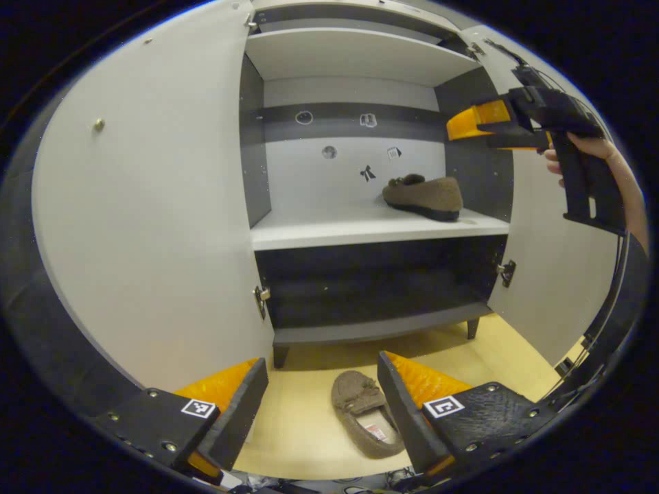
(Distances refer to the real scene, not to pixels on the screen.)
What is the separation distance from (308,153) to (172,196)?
1.181ft

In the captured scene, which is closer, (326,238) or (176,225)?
(176,225)

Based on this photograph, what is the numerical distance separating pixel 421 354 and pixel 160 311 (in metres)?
0.457

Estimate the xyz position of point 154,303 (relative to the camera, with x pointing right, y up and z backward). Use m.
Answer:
(-0.102, -0.038, -0.094)

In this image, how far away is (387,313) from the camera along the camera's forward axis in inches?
15.08

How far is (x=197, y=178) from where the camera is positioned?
0.475 feet

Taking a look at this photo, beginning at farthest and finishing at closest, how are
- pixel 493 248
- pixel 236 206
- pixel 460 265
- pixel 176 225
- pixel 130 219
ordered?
pixel 460 265
pixel 493 248
pixel 236 206
pixel 176 225
pixel 130 219

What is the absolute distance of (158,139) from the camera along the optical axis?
90 millimetres

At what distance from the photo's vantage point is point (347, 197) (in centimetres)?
45.0

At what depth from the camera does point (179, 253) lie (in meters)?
0.124

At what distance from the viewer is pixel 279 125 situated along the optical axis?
39.5 centimetres

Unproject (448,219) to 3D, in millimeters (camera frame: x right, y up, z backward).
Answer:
(180, 48, -294)

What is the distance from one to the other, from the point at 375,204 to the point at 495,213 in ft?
0.822

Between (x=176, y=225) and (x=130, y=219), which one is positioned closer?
(x=130, y=219)

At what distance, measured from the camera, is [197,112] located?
0.408ft

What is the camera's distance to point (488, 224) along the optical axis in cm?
27.8

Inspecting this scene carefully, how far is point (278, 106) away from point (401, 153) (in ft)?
0.971

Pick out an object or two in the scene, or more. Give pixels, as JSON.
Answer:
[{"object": "pale wooden floor", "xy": [295, 439]}]
